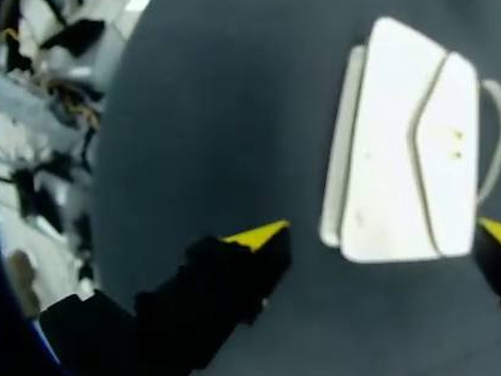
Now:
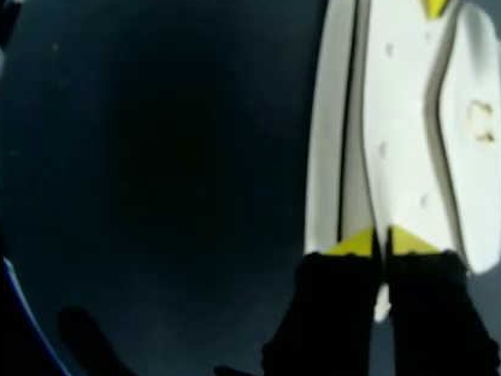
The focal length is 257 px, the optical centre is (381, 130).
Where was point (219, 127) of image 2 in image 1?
[279, 136]
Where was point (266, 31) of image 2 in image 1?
[309, 84]
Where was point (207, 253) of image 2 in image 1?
[259, 207]
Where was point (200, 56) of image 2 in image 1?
[269, 95]
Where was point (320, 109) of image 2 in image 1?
[340, 131]
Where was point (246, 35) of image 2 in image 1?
[297, 85]
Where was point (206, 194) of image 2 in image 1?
[266, 172]
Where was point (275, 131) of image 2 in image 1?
[311, 142]
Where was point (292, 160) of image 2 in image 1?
[320, 160]
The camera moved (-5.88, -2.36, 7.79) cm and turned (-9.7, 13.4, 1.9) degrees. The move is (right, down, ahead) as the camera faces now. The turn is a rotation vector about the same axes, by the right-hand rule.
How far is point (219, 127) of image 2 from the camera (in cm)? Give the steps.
Same point in image 1: (279, 136)
Lens distortion: too large to triangulate
Estimated depth ≈ 10.9 cm
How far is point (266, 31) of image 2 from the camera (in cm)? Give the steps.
Same point in image 1: (309, 84)
Lens distortion: too large to triangulate
Estimated depth ≈ 12.8 cm
